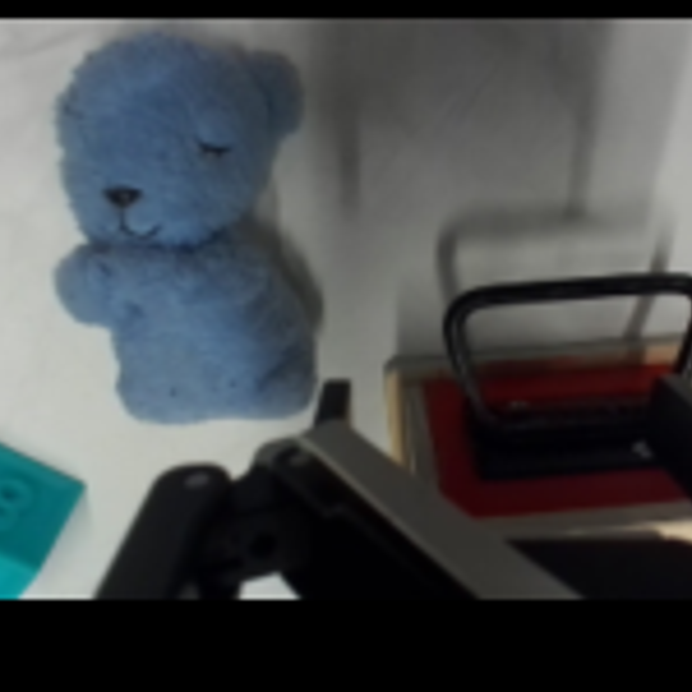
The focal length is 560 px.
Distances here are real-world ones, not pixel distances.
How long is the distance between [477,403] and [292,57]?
15.0 cm

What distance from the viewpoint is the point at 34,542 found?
282mm

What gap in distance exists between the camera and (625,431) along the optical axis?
0.220 m

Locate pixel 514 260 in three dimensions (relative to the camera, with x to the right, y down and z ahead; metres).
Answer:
(0.076, -0.039, 0.246)

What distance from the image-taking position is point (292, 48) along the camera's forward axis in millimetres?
204

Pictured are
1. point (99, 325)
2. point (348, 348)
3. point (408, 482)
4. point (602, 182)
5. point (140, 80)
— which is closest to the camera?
point (408, 482)

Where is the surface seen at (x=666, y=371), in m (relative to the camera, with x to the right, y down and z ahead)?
(0.158, 0.013, 0.264)

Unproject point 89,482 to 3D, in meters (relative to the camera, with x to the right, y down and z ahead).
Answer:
(-0.135, 0.072, 0.312)

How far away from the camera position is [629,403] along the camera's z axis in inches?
9.17

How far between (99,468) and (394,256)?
0.193 m

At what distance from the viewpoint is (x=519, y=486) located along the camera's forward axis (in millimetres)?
209

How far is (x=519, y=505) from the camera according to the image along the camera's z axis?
0.202m

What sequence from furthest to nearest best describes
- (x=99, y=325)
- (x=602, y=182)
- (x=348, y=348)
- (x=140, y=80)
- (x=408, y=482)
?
(x=348, y=348) → (x=602, y=182) → (x=99, y=325) → (x=140, y=80) → (x=408, y=482)

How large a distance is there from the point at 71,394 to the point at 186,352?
107mm

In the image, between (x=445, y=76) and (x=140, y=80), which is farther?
(x=445, y=76)

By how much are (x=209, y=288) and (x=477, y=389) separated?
0.353 feet

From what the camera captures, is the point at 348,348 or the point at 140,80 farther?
the point at 348,348

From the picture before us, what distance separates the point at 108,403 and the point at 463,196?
0.198 meters

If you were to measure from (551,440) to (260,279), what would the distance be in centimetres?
13.1

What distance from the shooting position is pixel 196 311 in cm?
19.2

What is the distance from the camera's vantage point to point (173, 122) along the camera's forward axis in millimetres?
177

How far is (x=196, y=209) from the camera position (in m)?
0.184
